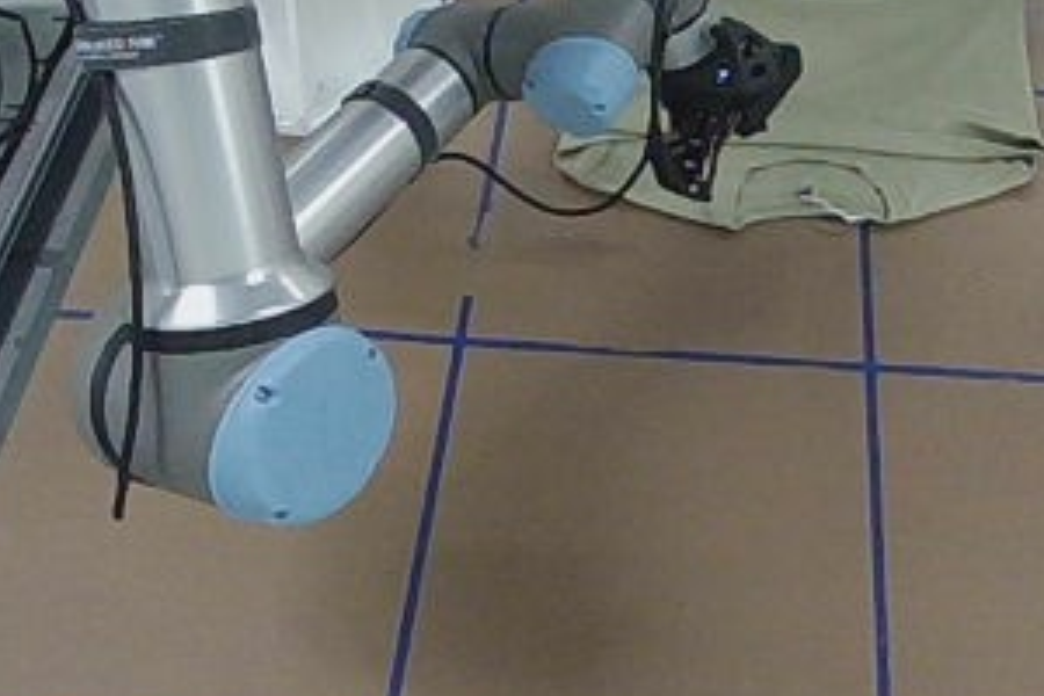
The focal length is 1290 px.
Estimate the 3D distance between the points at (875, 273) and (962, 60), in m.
0.327
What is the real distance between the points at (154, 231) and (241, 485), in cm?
14.3
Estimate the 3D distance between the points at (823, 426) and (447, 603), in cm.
38.1
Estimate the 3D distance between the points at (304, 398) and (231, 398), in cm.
3.8
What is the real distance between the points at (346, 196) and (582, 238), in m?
0.446
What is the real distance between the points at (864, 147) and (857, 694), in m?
0.623
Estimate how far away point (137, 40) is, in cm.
63.8
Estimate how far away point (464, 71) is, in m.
0.989
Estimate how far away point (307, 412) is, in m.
0.699
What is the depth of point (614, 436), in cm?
118.9
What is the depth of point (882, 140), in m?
1.398
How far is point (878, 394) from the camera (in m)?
1.219
